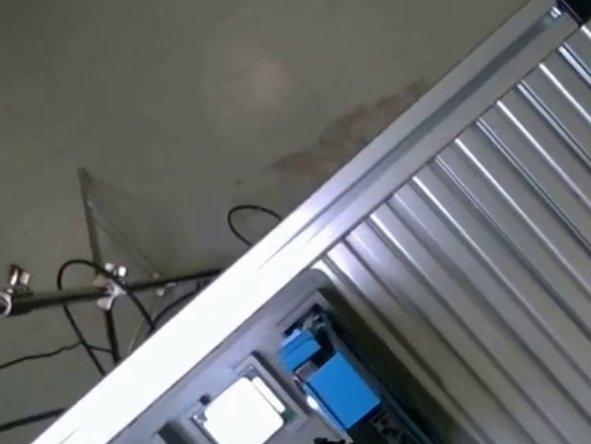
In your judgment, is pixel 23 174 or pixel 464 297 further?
pixel 23 174

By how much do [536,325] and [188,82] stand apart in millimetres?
1045

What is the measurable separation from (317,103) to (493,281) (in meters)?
0.921

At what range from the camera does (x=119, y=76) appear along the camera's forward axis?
124.6cm

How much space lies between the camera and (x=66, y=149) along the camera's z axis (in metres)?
1.233

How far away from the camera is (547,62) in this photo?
0.379m

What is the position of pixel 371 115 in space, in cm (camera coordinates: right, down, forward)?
(17.4, -24.0, 122.3)

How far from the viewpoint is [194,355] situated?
36.8 centimetres

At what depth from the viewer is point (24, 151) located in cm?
123.7

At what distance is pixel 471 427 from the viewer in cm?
35.9

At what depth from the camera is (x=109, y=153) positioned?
4.033 ft

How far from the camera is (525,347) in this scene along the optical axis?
1.188 feet

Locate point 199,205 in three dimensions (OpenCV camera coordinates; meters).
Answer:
(-0.218, -0.035, 1.212)

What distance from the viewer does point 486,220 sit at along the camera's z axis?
0.371 m

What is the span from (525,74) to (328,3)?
0.959m

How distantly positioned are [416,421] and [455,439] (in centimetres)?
3.6

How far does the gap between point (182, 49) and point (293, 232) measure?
0.995 m

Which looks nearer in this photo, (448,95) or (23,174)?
(448,95)

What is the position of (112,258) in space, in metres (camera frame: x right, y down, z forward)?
(-0.415, 0.084, 1.206)

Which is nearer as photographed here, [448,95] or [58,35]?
[448,95]

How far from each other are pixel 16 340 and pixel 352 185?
1.126m
